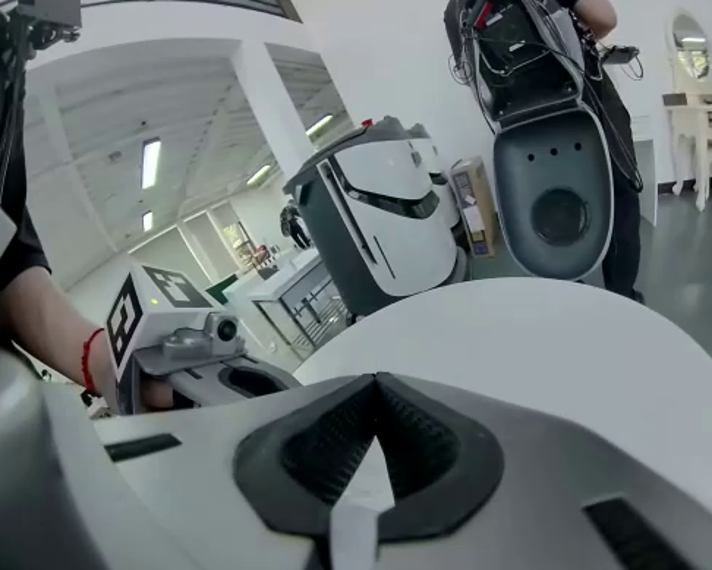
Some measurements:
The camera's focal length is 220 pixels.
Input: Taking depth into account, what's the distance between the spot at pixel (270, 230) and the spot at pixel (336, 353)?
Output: 6.16 metres.
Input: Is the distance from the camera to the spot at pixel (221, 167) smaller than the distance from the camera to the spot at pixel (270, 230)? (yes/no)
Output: Yes.
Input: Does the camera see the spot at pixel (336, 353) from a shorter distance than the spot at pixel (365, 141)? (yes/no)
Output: Yes.
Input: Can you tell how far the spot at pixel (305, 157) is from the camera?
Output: 1.53 metres.
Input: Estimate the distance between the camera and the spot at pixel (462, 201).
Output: 1.33 metres.
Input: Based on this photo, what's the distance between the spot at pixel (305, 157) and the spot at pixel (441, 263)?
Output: 1.28 metres.
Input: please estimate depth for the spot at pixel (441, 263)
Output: 1.07 metres.
